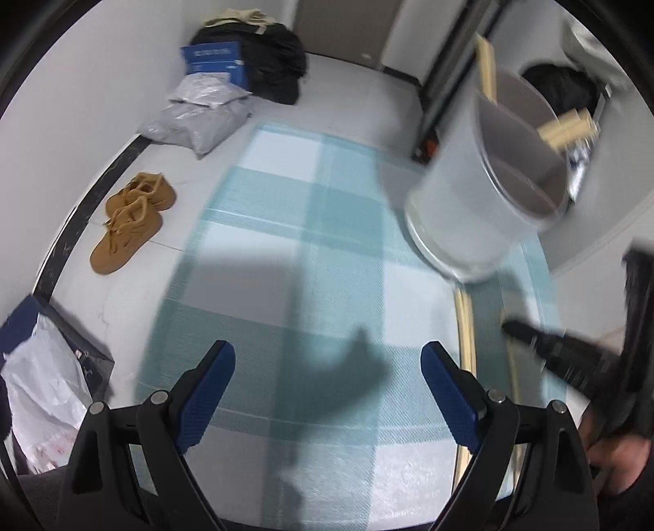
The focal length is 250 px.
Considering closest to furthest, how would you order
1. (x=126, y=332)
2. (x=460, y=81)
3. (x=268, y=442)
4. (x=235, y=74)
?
(x=268, y=442), (x=126, y=332), (x=460, y=81), (x=235, y=74)

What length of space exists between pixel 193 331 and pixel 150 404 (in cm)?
9.4

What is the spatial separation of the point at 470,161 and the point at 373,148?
0.574ft

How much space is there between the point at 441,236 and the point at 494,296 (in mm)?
104

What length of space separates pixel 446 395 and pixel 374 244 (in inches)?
6.08

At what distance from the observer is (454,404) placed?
0.242 ft

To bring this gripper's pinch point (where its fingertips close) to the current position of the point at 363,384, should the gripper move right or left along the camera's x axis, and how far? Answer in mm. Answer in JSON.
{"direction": "right", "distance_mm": 26}

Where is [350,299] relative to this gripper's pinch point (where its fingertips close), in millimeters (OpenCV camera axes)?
(18, -19, 57)

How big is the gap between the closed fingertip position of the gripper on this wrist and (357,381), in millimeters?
52

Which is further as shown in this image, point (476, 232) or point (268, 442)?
point (476, 232)

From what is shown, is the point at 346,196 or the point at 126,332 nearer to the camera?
the point at 346,196

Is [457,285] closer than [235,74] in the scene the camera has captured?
Yes

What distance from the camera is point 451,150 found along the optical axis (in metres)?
0.156

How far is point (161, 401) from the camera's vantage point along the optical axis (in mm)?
63

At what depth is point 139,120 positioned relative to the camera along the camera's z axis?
63.4 centimetres

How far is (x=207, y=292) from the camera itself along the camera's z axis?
16.3cm

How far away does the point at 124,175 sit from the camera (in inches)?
26.12

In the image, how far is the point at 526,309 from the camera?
0.230 m

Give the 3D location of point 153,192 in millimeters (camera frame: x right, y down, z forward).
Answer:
(-496, -247, 566)

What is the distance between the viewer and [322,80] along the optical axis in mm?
1290

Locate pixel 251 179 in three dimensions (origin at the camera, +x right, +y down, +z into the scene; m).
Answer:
(-0.070, -0.092, 0.216)

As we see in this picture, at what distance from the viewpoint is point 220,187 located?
0.203m

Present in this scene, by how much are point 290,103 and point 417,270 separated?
1225 millimetres

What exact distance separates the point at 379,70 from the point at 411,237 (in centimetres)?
239.5

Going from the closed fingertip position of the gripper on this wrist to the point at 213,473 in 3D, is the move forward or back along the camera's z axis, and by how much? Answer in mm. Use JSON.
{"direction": "back", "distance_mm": 19}

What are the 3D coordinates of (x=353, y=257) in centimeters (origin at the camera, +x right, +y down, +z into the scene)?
(2.2, -1.8, 20.5)

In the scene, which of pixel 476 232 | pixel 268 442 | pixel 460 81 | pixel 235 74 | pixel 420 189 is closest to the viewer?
pixel 268 442
